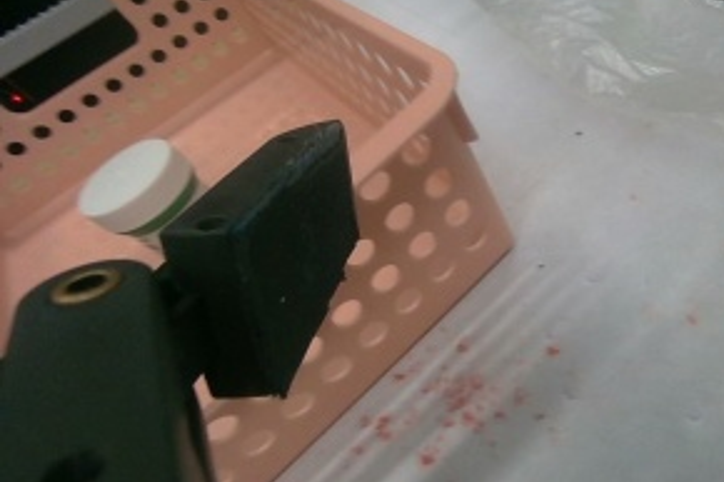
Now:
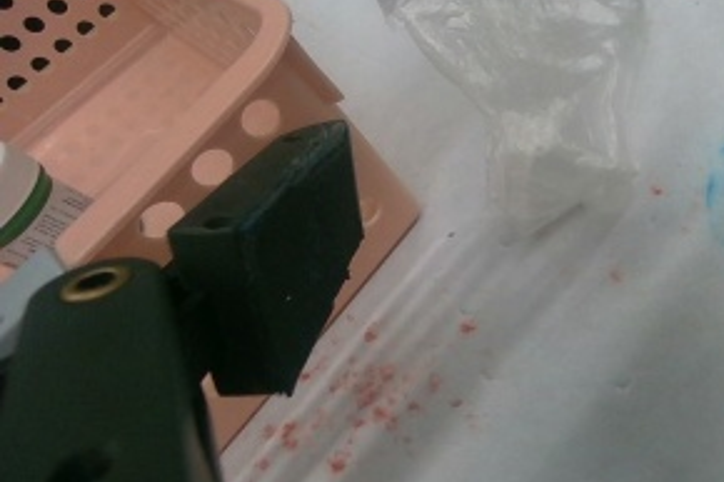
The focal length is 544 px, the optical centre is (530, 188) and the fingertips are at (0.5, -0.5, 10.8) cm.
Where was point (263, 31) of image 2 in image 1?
[433, 83]
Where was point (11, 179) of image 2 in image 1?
[168, 178]
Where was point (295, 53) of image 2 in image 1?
[454, 104]
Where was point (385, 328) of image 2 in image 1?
[476, 342]
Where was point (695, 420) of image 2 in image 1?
out of view
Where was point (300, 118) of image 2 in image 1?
[442, 156]
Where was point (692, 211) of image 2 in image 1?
out of view
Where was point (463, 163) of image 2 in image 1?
[554, 203]
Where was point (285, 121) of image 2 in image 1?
[431, 158]
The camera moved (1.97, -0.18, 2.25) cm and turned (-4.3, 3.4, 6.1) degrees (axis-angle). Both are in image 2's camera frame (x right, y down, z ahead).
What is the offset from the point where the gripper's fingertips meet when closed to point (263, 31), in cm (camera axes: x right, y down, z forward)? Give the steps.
Match in image 1: (433, 83)
Lens distortion: small
Corrected for the turn = (433, 83) rotated by (4.3, -3.4, -6.1) degrees = (384, 51)
Disparity in x = 384 - 263 = 121 px
Pixels from centre = 384 - 530 = -146 px
Depth = (focal length × move right - pixels from centre × move ahead) / disparity = (544 × 1.97 - (-146) × 2.25) / 121 = (1071.68 - (-328.5)) / 121 = 1400.18 / 121 = 11.6 cm
Right of the camera = (x - centre x) × depth / focal length = (263 - 530) × 11.6 / 544 = -5.7 cm
Down from the camera = (y - centre y) × depth / focal length = (31 - 188) × 11.6 / 544 = -3.3 cm
From the fingertips = (right, down, depth) - fingertips = (-5.7, -3.3, 11.6) - (0.5, -0.5, 10.8) = (-6.2, -2.8, 0.8) cm
Between the fingers? no
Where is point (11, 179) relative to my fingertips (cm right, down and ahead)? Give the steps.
Match in image 1: (168, 178)
Lens distortion: small
Corrected for the turn = (168, 178) rotated by (4.3, -3.4, -6.1) degrees = (118, 178)
Disparity in x = 118 - 11 = 107 px
Pixels from centre = 118 - 530 = -412 px
Depth = (focal length × move right - pixels from centre × move ahead) / disparity = (544 × 1.97 - (-412) × 2.25) / 107 = (1071.68 - (-927)) / 107 = 1998.68 / 107 = 18.7 cm
Right of the camera ≈ -18.0 cm
Down from the camera ≈ -0.3 cm
From the fingertips = (right, down, depth) - fingertips = (-18.0, -0.3, 18.7) - (0.5, -0.5, 10.8) = (-18.5, 0.2, 7.9) cm
Between the fingers? no
